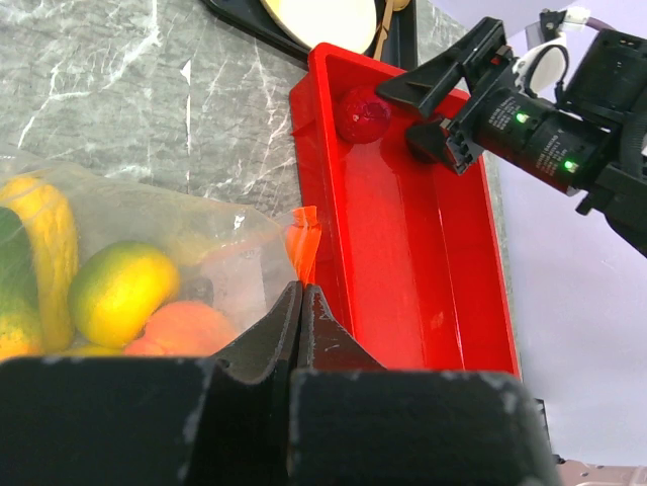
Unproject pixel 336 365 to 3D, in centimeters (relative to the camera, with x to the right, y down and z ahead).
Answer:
(0.3, 2.3, 7.6)

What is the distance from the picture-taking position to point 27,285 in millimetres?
241

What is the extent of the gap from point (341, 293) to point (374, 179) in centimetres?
19.9

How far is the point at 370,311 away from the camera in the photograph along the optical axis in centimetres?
48.3

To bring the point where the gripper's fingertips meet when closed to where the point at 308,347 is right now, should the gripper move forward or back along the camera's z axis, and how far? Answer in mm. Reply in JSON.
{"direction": "back", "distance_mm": 63}

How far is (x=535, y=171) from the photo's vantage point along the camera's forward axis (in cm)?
33.9

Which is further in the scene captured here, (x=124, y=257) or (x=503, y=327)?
(x=503, y=327)

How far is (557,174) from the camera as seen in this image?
1.053 ft

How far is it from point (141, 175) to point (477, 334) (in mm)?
477

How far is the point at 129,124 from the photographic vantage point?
0.342m

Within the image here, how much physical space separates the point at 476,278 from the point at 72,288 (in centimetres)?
49.1

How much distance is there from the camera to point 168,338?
254 mm

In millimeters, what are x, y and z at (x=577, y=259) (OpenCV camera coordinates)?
(444, 24, 680)

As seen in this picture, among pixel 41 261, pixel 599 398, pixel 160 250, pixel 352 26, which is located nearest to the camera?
pixel 41 261

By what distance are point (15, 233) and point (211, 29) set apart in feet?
0.917

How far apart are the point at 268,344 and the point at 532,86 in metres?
0.402

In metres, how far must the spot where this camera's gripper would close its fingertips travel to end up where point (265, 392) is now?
0.102

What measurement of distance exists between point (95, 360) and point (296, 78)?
1.582 feet

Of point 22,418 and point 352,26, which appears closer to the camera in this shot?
point 22,418

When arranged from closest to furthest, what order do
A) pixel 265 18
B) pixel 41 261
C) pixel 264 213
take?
pixel 41 261
pixel 264 213
pixel 265 18

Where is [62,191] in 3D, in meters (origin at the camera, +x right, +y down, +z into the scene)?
(-0.194, -0.040, 0.292)

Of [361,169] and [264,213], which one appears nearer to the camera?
[264,213]

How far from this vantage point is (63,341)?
0.249 metres

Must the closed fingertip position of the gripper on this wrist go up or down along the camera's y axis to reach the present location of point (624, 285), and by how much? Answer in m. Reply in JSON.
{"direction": "down", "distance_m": 0.046}

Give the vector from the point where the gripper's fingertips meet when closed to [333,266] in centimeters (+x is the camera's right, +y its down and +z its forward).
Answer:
(1.7, 0.3, 24.6)

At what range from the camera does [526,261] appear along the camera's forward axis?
2.461ft

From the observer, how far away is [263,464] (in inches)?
2.47
